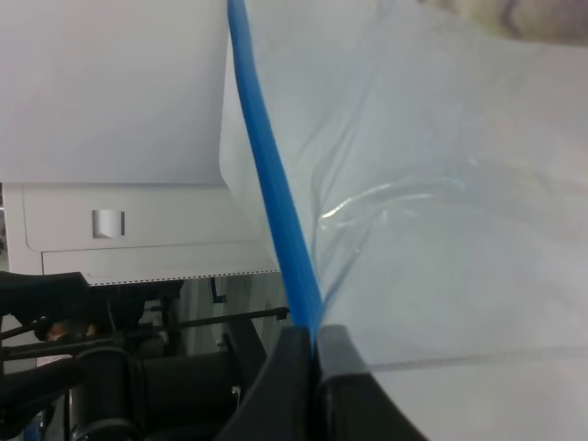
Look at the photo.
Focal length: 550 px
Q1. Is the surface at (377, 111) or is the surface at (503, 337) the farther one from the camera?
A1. The surface at (377, 111).

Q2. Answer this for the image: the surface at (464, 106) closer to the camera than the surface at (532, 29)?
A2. No.

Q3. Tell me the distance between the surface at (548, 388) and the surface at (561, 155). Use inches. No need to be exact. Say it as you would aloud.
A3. Four inches.

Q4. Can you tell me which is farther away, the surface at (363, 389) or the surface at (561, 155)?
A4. The surface at (561, 155).

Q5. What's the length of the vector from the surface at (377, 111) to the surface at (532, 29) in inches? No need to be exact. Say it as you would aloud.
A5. Five inches.

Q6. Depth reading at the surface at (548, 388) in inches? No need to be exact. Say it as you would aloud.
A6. Ten inches.

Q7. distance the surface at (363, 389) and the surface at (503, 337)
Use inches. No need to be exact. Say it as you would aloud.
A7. Nine inches.

